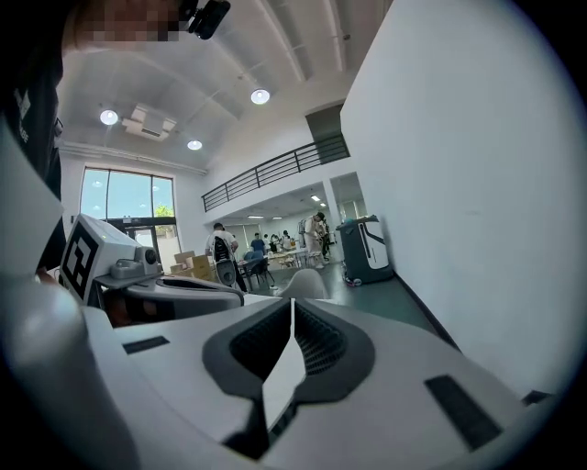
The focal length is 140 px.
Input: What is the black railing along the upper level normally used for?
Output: Stopping people from falling
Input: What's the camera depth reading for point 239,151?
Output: Around 4.41 m
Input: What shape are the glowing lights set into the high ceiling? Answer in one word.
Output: Round
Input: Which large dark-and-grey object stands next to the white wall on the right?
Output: A boxy, wheeled-looking machine with a dark front and grey sides stands next to the white wall.
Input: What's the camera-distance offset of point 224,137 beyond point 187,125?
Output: Around 1.17 m
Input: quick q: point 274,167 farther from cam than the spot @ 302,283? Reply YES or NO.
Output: YES
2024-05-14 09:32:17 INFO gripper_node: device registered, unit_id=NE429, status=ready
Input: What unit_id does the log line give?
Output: NE429
